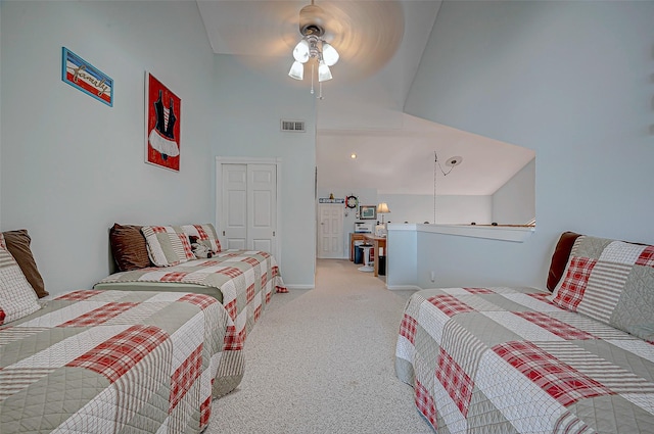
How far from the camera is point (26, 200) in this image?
1608 millimetres

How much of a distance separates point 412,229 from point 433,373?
2.98m

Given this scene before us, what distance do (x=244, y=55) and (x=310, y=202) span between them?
7.57ft

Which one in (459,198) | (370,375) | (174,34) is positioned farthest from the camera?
(459,198)

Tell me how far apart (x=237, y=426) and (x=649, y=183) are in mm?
2345

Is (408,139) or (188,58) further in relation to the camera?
(408,139)

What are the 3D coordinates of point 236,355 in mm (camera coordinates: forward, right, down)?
(1688, -522, 803)

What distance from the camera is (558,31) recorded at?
1.89 metres

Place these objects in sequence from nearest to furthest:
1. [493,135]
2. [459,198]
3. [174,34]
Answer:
[493,135] < [174,34] < [459,198]

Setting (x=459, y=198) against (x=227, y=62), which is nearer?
(x=227, y=62)

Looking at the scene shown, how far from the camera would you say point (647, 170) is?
144 cm

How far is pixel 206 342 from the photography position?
4.73 ft

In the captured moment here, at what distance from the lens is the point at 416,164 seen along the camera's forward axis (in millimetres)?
6594

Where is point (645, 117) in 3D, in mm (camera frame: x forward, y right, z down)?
(1439, 1568, -488)

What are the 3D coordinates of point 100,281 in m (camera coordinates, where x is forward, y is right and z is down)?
(2.07, -1.60, 0.46)

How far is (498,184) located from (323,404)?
742cm

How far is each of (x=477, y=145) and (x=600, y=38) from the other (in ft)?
14.7

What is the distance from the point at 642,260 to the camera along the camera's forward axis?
1233 mm

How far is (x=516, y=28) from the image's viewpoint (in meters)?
2.28

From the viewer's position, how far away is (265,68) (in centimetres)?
420

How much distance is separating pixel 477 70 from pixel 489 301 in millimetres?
2317

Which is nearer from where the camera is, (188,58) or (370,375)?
(370,375)

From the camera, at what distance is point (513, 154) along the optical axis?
6.08 m
